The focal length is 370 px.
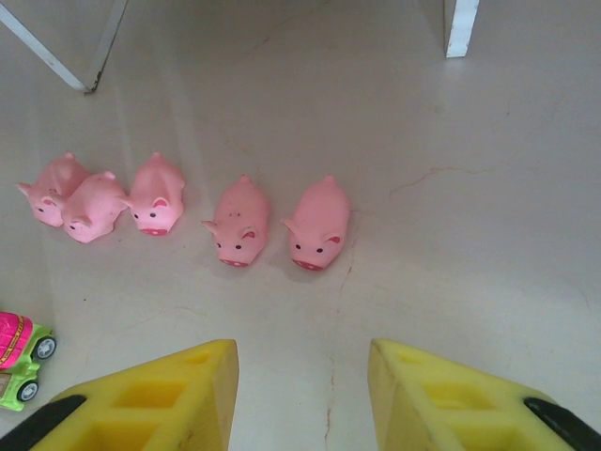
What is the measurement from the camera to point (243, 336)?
0.665 feet

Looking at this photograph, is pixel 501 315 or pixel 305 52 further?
pixel 305 52

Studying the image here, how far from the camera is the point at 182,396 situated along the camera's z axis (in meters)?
0.064

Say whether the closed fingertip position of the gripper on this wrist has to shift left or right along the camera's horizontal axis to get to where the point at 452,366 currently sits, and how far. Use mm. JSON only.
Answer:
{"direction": "right", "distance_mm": 30}

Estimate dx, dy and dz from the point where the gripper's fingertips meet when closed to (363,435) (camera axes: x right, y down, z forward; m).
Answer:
(0.030, 0.066, 0.080)

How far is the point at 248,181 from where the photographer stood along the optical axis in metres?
0.212

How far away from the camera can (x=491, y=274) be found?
18.6cm

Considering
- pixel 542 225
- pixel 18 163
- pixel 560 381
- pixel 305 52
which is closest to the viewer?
pixel 560 381

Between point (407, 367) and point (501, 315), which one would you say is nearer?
point (407, 367)

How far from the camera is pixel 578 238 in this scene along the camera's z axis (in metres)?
0.183

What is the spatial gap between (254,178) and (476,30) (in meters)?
0.175

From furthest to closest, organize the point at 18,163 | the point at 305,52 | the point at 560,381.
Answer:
the point at 18,163 → the point at 305,52 → the point at 560,381

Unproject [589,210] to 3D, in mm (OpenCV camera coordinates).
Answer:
(148, -7, 186)

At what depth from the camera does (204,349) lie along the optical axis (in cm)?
8.3

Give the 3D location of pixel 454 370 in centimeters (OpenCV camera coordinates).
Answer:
(3.1, 2.9, 7.3)

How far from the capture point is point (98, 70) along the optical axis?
0.306m

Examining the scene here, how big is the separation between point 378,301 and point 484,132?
0.382 ft

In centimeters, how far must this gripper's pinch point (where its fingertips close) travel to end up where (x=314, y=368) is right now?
10.3

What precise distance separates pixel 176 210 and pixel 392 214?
13.0 centimetres

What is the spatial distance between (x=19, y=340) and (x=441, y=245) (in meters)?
0.239

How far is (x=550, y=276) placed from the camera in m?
0.180

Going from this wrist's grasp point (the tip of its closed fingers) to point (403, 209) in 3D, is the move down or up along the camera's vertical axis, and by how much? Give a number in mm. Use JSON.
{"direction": "up", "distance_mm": 42}

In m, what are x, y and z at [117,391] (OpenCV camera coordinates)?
(-0.032, 0.030, 0.066)

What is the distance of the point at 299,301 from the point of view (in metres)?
0.203

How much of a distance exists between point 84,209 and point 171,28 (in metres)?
0.176

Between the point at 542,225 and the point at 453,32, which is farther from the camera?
the point at 453,32

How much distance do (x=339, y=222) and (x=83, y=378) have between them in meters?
0.175
